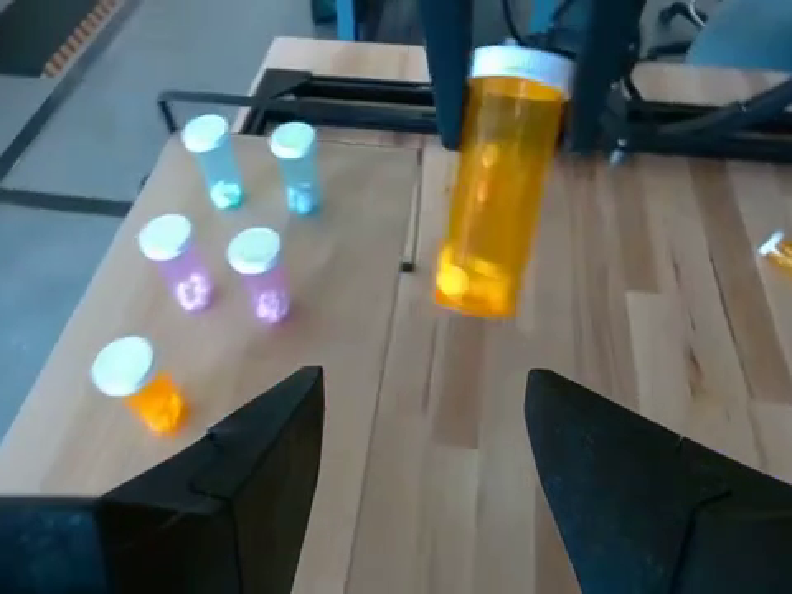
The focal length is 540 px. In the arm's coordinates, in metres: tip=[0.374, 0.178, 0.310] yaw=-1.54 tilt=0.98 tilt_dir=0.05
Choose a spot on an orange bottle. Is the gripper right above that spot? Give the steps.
Orange bottle: at (495, 182)
Going straight down, the gripper lands: below the image
Offset right in the image ≈ 0.017 m
Offset up in the image ≈ 0.051 m
Image right, in the arm's axes = (cos(yaw), sin(yaw)) = (cos(-1.54), sin(-1.54)) = (0.031, -1.000)
Image up, in the arm's axes = (-sin(yaw), cos(yaw)) = (1.000, 0.031)
Move = offset right * image right + offset up * image up = 0.017 * (0.031, -1.000) + 0.051 * (1.000, 0.031) = (0.052, -0.015) m
Goal = tip + move = (0.374, 0.178) + (0.052, -0.015) = (0.426, 0.163) m
Distance to move = sqrt(0.052^2 + (-0.015)^2) = 0.054 m
Lined up (within 0.02 m)? 0.054 >= 0.02, so no
